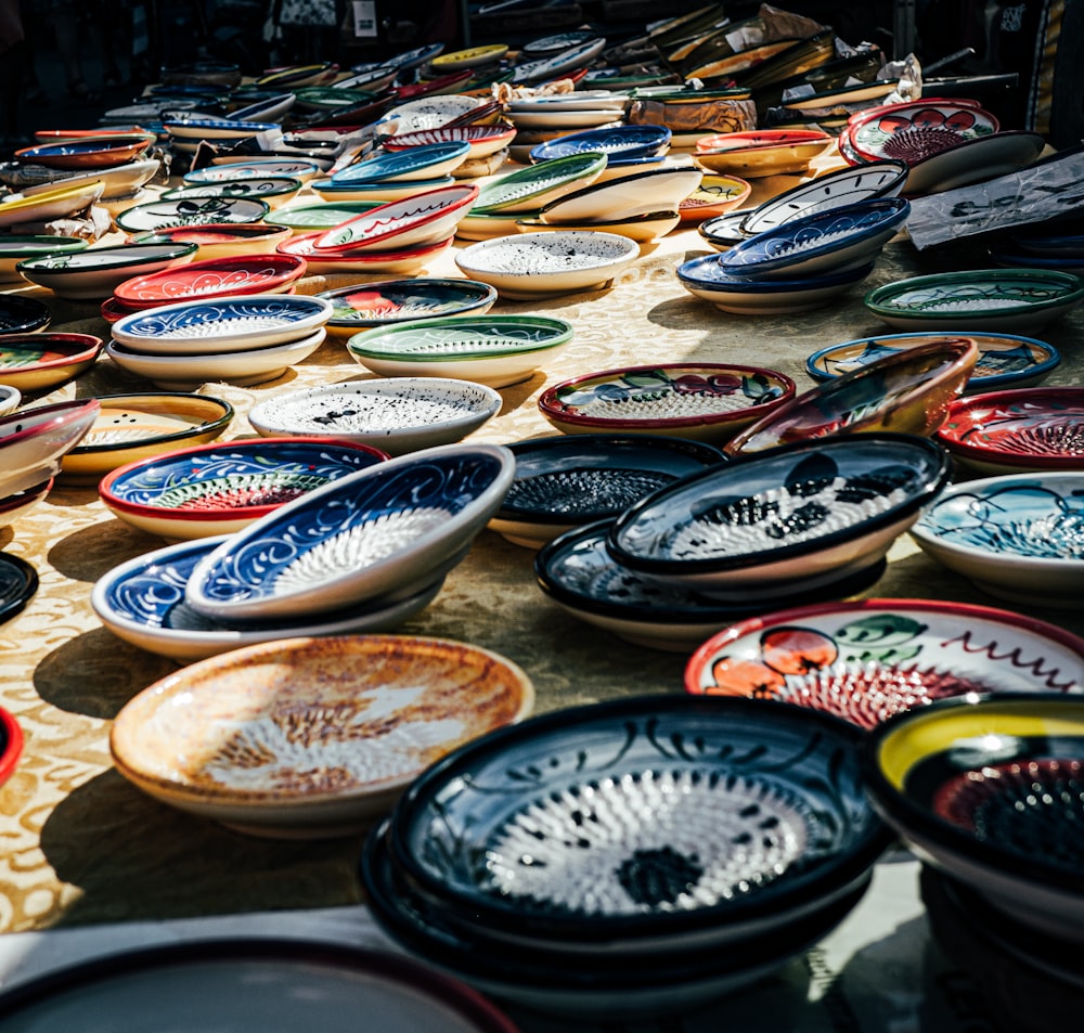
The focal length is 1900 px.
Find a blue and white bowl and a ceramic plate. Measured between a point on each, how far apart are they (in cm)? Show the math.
Blue and white bowl: at (357, 539), depth: about 70.4 cm
Ceramic plate: at (288, 733), depth: about 60.4 cm
Offset across the image: about 6.2 cm
Depth offset = 70.4 - 60.4 = 10.0 cm
Distance = sqrt(offset across the image^2 + depth offset^2) = sqrt(6.2^2 + 10.0^2) = 11.8 cm
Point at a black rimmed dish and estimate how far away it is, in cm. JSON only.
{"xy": [639, 826], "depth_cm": 53.3}
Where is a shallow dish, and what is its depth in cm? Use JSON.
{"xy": [201, 636], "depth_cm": 64.5}
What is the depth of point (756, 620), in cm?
62.5
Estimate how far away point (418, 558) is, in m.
0.638
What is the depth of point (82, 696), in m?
0.677
